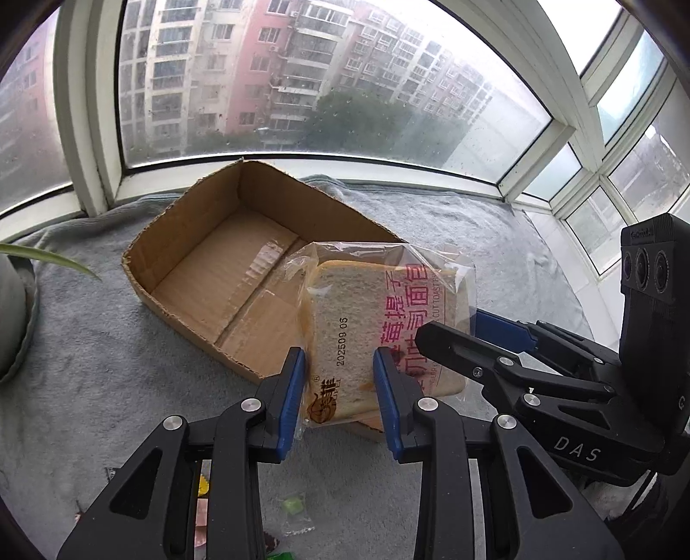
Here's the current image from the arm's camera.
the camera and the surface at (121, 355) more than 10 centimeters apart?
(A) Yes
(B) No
A
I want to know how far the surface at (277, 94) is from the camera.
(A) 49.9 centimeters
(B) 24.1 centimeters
B
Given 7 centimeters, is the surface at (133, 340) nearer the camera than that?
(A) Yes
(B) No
B
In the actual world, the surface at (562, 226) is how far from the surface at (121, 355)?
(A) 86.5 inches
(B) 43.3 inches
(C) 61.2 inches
C
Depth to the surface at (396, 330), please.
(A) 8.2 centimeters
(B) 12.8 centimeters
B
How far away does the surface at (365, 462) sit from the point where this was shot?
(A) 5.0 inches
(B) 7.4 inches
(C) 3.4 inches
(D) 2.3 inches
B
